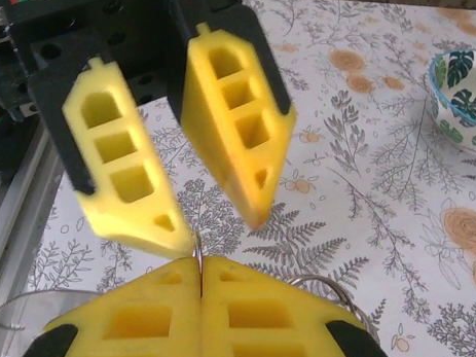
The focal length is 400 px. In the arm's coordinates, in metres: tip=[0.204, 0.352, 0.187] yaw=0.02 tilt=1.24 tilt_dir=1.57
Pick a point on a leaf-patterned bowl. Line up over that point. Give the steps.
Leaf-patterned bowl: pixel (474, 83)
Spot straight below the gripper: below the picture
Error right in the picture ~ 0.286 m
Error up in the picture ~ 0.264 m
Picture right, in the arm's axes = (cos(yaw), sin(yaw)) = (cos(0.02), sin(0.02)) = (1.000, 0.020)
Picture up, in the arm's axes = (-sin(yaw), cos(yaw)) = (-0.020, 1.000)
Move = error right * picture right + error up * picture up = 0.286 * (1.000, 0.020) + 0.264 * (-0.020, 1.000) = (0.281, 0.270) m
Goal = tip + move = (0.204, 0.352) + (0.281, 0.270) = (0.485, 0.622) m
Length of the move = sqrt(0.281**2 + 0.270**2) = 0.390 m
Lined up already (within 0.02 m)? 0.390 >= 0.02, so no
